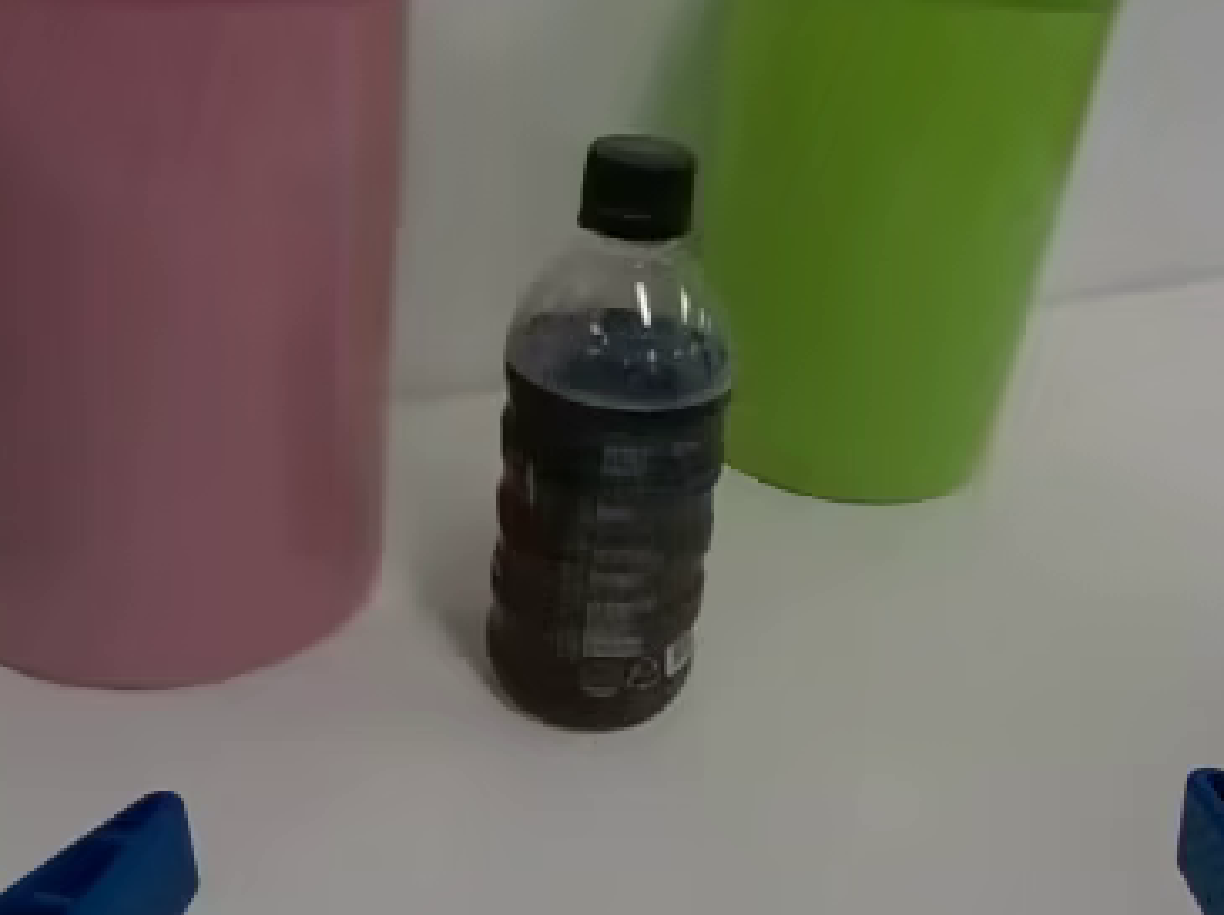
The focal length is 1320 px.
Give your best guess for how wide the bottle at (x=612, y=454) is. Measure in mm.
Probably around 66 mm.
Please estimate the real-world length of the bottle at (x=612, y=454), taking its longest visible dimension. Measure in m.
Roughly 0.187 m.
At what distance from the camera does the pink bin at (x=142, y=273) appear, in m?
Around 0.348 m.
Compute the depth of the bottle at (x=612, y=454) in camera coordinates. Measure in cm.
Somewhere near 37.4 cm.
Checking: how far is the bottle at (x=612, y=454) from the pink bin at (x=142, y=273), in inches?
The distance is about 5.3 in.
